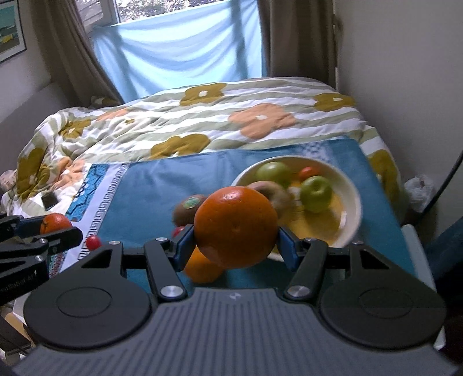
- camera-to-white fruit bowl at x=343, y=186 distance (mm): 322
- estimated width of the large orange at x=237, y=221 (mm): 51
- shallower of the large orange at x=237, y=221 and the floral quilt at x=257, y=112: large orange
